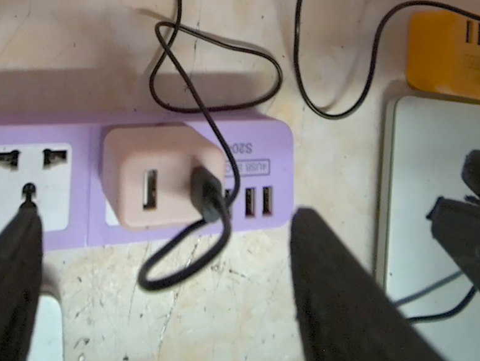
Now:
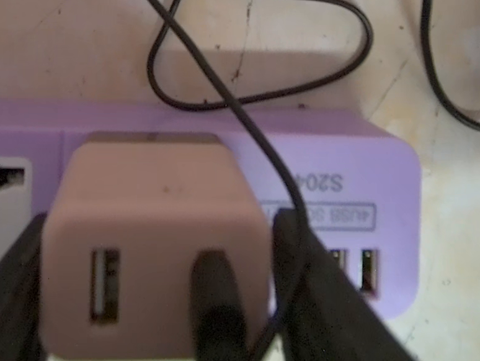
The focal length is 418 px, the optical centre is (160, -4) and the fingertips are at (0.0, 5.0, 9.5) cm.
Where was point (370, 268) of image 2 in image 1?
[267, 199]
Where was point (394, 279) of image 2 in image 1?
[280, 204]
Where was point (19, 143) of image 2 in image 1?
[64, 134]
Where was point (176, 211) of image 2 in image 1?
[182, 150]
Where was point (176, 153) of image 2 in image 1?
[171, 129]
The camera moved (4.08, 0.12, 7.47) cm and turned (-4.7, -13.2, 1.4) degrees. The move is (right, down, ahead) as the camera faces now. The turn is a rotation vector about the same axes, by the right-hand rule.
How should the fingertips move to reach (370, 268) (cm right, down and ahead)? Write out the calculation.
Match in image 1: (267, 199)
Lens distortion: small
Corrected for the turn = (267, 199) rotated by (4.7, 13.2, -1.4) degrees = (377, 170)
Disparity in y = 170 - 268 = -98 px
Pixels from centre = 170 - (-4) = 174 px
Depth = (focal length × move down - pixels from centre × move ahead) / disparity = (418 × 0.12 - 174 × 7.47) / (-98) = (50.16 - 1299.78) / (-98) = -1249.62 / (-98) = 12.8 cm
Right of the camera ≈ 6.5 cm
Down from the camera ≈ 7.8 cm
From the fingertips = (right, down, depth) - fingertips = (6.5, 7.8, 12.8) - (0.0, 5.0, 9.5) = (6.5, 2.8, 3.3) cm
Between the fingers? no
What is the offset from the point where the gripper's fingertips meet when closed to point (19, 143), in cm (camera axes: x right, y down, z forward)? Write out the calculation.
Match in image 1: (64, 134)
Lens distortion: small
Corrected for the turn = (64, 134) rotated by (4.7, 13.2, -1.4) degrees = (166, 95)
Disparity in x = 166 - 19 = 147 px
Pixels from centre = 166 - 160 = 6 px
Depth = (focal length × move right - pixels from centre × move ahead) / disparity = (418 × 4.08 - 6 × 7.47) / 147 = (1705.44 - 44.82) / 147 = 1660.62 / 147 = 11.3 cm
Right of the camera ≈ -3.8 cm
Down from the camera ≈ 3.7 cm
From the fingertips = (right, down, depth) - fingertips = (-3.8, 3.7, 11.3) - (0.0, 5.0, 9.5) = (-3.8, -1.3, 1.8) cm
Between the fingers? no
